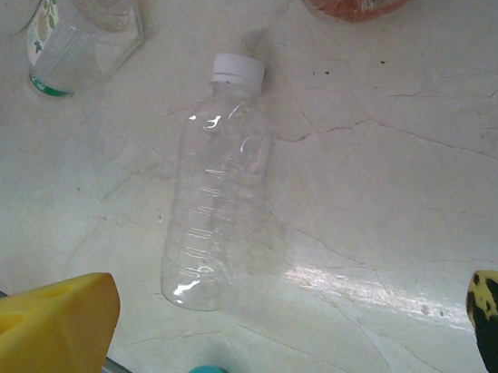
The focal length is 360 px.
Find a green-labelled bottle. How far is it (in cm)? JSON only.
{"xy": [59, 50], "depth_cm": 26.7}
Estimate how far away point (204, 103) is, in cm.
26.8
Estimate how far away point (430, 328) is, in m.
0.19
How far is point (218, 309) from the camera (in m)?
0.28
